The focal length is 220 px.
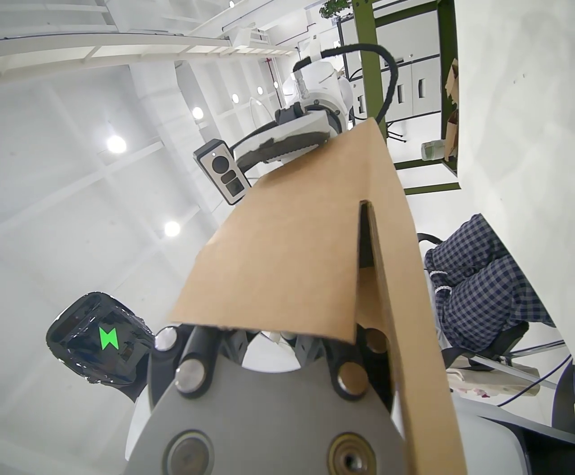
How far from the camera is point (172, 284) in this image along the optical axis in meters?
3.965

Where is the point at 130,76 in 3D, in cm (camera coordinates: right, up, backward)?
(-284.1, 263.9, -360.7)

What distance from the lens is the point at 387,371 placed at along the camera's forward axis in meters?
0.063

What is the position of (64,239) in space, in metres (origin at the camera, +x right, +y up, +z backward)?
(-3.193, -0.232, -2.800)

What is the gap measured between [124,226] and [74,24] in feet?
10.194

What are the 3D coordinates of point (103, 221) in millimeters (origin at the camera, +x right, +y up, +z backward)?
(-2940, 32, -3249)

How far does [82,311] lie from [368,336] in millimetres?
595

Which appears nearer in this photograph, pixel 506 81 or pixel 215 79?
pixel 506 81

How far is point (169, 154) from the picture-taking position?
4017 millimetres

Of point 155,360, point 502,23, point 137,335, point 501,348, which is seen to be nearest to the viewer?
point 155,360

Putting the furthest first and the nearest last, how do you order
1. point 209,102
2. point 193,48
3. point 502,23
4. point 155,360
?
point 209,102 → point 193,48 → point 502,23 → point 155,360

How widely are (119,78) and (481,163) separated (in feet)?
17.039

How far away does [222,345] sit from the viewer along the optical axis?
6.8cm

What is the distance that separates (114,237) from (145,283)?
0.925 m

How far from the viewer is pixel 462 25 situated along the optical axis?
12.01 inches

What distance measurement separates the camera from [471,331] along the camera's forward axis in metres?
0.630

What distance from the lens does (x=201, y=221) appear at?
453.5 centimetres

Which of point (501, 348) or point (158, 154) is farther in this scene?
point (158, 154)

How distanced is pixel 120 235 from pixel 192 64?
11.184 ft

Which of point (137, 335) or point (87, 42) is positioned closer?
point (137, 335)

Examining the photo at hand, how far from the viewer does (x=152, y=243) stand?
150.51 inches

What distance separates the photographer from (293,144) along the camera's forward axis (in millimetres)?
132

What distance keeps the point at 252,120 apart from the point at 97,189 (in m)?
3.719
